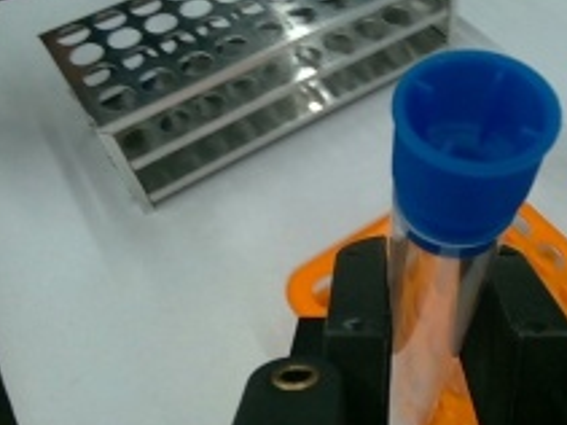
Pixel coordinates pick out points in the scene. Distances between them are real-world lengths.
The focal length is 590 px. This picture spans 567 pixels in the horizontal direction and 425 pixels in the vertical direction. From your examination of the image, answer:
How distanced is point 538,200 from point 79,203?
0.285 m

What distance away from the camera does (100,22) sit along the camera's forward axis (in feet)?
1.257

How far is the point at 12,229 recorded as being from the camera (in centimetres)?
38.3

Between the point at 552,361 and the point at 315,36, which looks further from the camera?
the point at 315,36

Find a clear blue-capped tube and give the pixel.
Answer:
(474,146)

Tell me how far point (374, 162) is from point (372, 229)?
0.101m

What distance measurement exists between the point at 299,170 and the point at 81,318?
0.153m

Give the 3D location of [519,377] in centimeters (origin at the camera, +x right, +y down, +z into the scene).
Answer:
(2.8, 2.0, 6.6)

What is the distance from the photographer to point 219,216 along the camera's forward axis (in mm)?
365

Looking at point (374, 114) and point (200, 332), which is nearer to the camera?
point (200, 332)

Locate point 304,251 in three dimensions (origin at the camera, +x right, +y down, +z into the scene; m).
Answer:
(0.013, 0.023, 0.340)

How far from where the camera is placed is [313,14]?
13.99 inches

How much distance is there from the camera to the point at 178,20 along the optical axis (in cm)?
36.5

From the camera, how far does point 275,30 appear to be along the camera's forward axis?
351 mm

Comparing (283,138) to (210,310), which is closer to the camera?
(210,310)

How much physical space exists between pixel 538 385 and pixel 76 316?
0.310 metres

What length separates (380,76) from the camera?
1.318ft

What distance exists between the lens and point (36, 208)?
39.0cm
